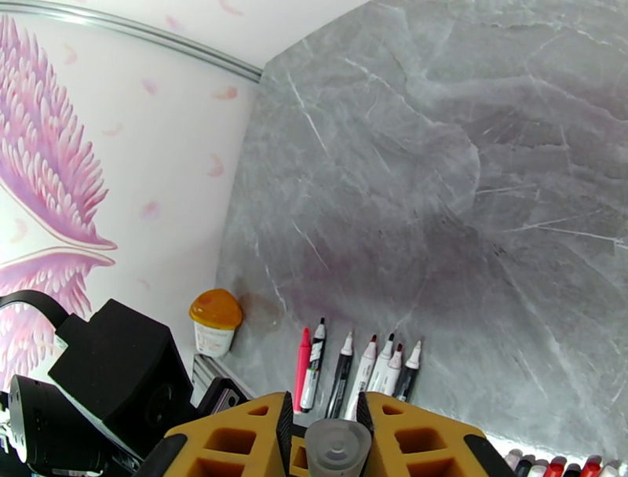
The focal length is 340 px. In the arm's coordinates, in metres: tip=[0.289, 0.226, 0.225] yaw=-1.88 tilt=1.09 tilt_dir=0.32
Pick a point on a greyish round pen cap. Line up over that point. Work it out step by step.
Greyish round pen cap: at (337, 447)
Spot straight below the gripper: (522, 352)
Error right in the image: about 0.016 m (measured parallel to the ground, though from here the point appears left of the landing spot)
Error up in the image: about -0.007 m
Image right, in the arm's axes = (cos(yaw), sin(yaw)) = (cos(-1.88), sin(-1.88)) = (-0.304, -0.953)
Image up, in the arm's axes = (-sin(yaw), cos(yaw)) = (0.953, -0.304)
Move = error right * image right + error up * image up = 0.016 * (-0.304, -0.953) + (-0.007) * (0.953, -0.304) = (-0.012, -0.013) m
Target = tip + move = (0.289, 0.226) + (-0.012, -0.013) = (0.277, 0.213) m
Distance to move = sqrt((-0.012)^2 + (-0.013)^2) = 0.018 m
Lined up before the move (within 0.02 m)? 0.018 < 0.02, so yes
